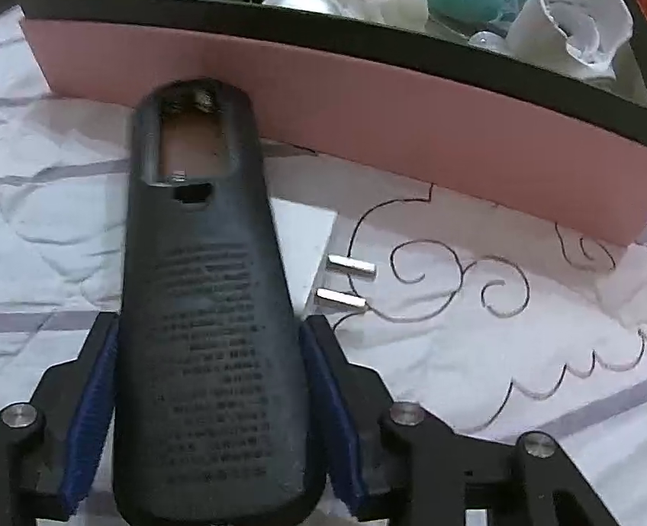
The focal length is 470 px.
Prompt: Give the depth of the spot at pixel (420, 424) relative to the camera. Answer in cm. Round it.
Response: around 8 cm

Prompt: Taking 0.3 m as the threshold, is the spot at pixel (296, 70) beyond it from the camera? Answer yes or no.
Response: no

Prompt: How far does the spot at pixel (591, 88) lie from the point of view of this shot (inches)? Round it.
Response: around 5 in

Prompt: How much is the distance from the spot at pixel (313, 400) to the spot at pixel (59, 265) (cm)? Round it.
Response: around 11 cm

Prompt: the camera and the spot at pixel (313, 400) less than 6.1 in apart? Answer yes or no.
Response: yes

